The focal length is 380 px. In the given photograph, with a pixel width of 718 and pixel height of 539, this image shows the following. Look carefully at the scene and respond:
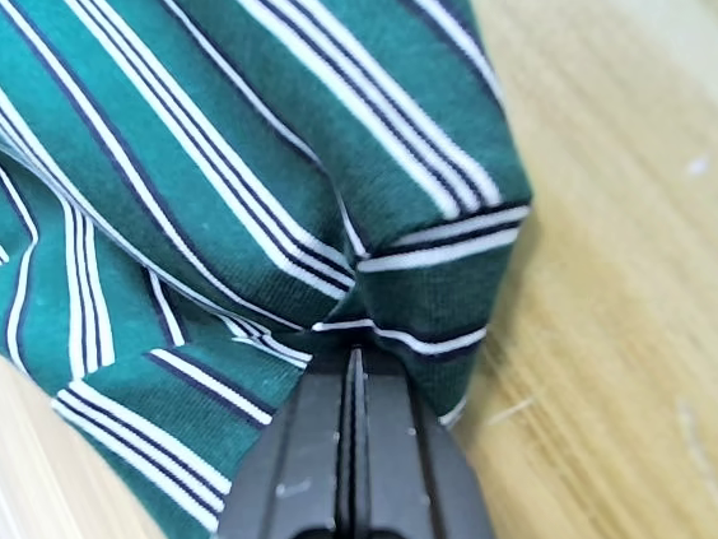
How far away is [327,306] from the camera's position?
0.306 ft

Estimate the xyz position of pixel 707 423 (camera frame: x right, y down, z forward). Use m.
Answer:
(0.064, 0.028, 0.069)

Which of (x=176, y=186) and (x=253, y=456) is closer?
(x=253, y=456)

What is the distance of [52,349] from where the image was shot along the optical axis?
4.48 inches

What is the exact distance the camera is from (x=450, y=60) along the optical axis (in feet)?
0.229

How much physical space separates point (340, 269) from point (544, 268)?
44 mm

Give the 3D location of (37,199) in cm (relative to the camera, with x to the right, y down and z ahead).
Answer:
(-12.4, -2.7, 14.9)

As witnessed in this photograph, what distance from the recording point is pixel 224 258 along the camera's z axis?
0.301 feet

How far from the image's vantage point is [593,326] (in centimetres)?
7.9

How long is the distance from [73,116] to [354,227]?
8.1cm

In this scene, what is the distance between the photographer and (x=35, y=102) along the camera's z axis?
3.97 inches

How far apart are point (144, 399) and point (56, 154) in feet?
0.215

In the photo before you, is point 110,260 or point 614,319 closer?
point 614,319

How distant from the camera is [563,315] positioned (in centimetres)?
8.2

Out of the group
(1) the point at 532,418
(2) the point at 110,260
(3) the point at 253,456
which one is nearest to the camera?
(3) the point at 253,456

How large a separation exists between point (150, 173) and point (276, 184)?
3.2cm

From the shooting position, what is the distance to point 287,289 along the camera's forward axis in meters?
0.092

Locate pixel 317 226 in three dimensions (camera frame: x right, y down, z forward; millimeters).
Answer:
(-9, -10, 89)

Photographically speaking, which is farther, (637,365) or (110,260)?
(110,260)

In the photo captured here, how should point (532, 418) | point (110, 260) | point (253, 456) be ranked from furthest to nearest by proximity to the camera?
point (110, 260) → point (532, 418) → point (253, 456)

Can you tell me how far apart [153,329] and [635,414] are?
0.389ft

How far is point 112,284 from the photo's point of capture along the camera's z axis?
0.119 meters

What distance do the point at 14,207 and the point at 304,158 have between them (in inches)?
5.62
